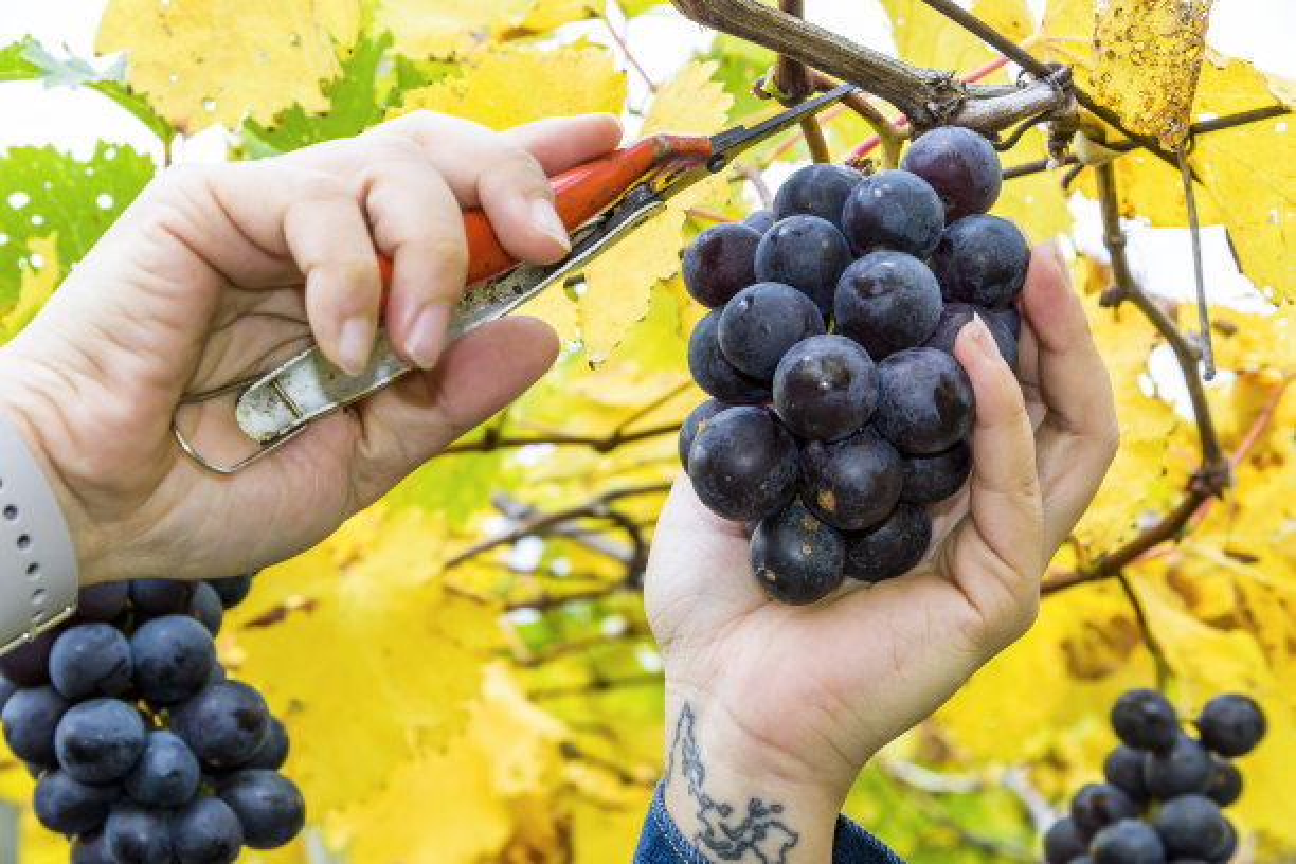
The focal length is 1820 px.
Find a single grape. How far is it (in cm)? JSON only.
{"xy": [744, 464], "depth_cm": 42.5}
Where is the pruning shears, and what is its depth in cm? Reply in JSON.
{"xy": [502, 276], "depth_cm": 44.9}
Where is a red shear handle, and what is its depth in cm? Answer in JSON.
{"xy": [579, 195], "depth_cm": 44.0}
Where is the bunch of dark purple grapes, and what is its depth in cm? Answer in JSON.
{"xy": [846, 361], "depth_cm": 41.3}
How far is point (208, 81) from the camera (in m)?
0.582
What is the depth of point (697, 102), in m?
0.532
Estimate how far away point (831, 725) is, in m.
0.494
